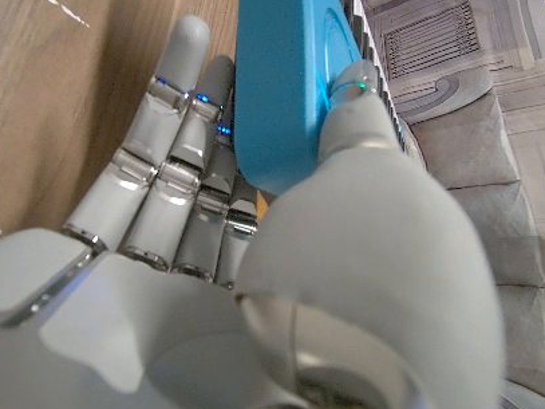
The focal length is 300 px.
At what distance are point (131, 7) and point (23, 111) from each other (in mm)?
106

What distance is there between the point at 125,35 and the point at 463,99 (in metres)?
0.763

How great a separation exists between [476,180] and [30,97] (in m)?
0.758

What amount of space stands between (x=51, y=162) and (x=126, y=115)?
6.0 centimetres

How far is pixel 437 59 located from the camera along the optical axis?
0.784 meters

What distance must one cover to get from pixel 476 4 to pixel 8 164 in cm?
98.2

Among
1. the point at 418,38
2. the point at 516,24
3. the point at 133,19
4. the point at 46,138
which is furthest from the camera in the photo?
the point at 418,38

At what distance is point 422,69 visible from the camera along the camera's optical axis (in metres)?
0.796

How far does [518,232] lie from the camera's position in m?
0.617

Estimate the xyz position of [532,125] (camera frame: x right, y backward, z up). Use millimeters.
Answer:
(525, -670, 149)

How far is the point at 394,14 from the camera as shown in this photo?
86.4 centimetres

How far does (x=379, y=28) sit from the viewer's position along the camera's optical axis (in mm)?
871

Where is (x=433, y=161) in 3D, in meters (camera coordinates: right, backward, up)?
(0.357, -0.714, 0.089)

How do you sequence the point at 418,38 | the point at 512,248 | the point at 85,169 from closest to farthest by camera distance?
the point at 85,169 → the point at 512,248 → the point at 418,38

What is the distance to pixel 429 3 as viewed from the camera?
827mm

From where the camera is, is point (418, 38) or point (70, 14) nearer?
point (70, 14)

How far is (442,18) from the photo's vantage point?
802 mm

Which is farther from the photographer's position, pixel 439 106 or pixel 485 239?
pixel 439 106

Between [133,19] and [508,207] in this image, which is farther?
[508,207]

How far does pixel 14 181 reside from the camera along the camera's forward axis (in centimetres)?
13.7

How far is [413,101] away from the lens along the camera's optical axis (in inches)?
30.67

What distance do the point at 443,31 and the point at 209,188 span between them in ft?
2.961

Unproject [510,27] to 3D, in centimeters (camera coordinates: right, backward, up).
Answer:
(52.7, -72.9, 36.5)
